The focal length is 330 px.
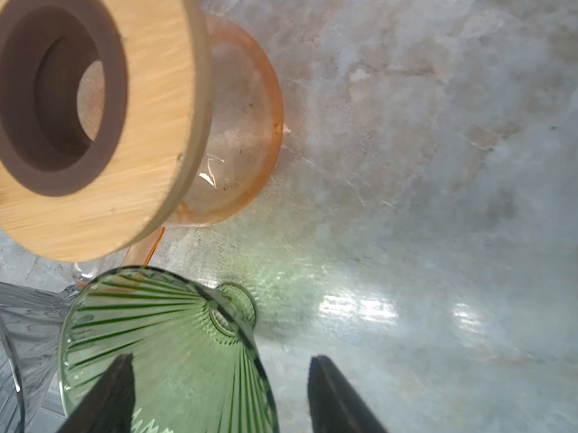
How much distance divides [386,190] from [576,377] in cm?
9.9

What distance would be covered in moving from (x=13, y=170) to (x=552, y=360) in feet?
0.722

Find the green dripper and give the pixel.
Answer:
[183, 325]

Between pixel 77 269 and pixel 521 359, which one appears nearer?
pixel 521 359

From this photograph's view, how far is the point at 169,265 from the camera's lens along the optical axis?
0.655 ft

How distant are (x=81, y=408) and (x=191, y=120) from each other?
68mm

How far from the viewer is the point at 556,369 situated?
0.166 metres

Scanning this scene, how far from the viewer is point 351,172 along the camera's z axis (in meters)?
0.169

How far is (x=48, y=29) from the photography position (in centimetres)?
8.5

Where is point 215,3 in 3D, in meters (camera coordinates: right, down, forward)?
(-0.040, -0.110, 0.167)

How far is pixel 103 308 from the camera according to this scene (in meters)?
0.128

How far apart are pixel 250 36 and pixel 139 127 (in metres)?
0.112

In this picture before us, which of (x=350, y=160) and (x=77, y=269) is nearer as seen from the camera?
(x=350, y=160)

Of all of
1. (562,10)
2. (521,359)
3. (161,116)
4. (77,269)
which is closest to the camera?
(161,116)

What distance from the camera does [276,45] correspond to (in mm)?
165

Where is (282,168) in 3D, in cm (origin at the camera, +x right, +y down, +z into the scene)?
(-0.5, -2.4, 17.5)

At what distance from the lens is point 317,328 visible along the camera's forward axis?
186mm

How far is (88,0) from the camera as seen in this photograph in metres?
0.076
